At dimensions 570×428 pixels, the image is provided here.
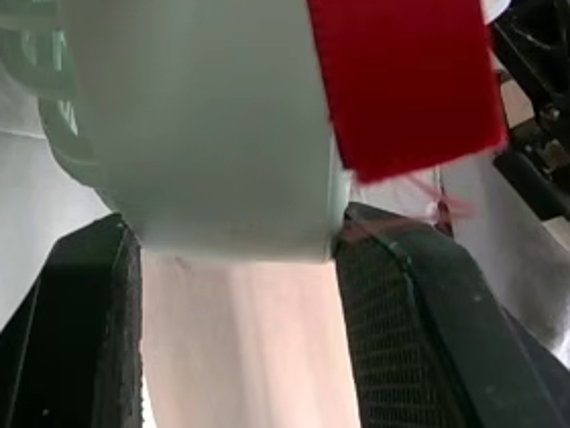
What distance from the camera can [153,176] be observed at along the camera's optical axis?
8.3 cm

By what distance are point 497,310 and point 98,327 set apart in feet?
0.113

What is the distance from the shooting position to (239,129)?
7.7 cm

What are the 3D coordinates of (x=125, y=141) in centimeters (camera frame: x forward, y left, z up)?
(8.0, 1.6, 0.7)

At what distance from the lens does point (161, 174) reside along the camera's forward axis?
82mm

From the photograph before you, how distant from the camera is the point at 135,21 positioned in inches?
2.79

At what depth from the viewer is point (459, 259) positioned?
0.077 metres

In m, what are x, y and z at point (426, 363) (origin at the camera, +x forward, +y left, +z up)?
(0.068, -0.011, -0.012)

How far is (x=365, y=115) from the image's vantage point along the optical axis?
7.1 cm

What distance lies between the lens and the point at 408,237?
0.080m

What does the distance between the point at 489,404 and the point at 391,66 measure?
28 mm

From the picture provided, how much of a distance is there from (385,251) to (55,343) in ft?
0.103

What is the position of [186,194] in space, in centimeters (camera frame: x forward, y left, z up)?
(8.4, 1.1, 0.2)

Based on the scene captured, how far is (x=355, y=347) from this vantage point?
0.087m

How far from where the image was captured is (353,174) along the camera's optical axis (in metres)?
0.075

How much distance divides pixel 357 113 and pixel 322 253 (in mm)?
23

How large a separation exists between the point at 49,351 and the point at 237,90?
0.094ft
